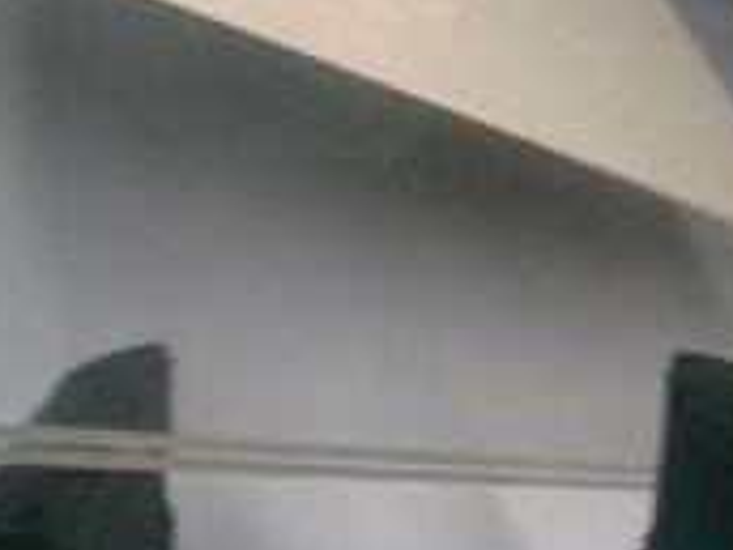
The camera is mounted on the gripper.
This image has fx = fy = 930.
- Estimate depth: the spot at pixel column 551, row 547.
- From where the picture was taken, the spot at pixel column 551, row 547 is about 15.1 cm away.
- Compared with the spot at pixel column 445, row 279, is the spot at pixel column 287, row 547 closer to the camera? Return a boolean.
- True
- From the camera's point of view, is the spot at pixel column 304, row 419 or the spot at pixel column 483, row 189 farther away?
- Of the spot at pixel column 483, row 189 and the spot at pixel column 304, row 419, the more distant from the viewpoint is the spot at pixel column 483, row 189.
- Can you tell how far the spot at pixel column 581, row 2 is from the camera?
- From the viewpoint of this photo, the spot at pixel column 581, row 2 is 27.4 cm away.
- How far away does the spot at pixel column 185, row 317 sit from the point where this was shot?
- The distance between the lens and the spot at pixel column 185, row 317 is 14.3 cm.
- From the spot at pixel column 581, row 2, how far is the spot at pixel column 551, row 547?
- The segment joining the spot at pixel column 581, row 2 and the spot at pixel column 551, row 547 has a length of 17.6 cm.
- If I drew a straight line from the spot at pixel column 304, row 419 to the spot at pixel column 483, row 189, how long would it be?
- As the crow flies, the spot at pixel column 304, row 419 to the spot at pixel column 483, row 189 is 7.8 cm.
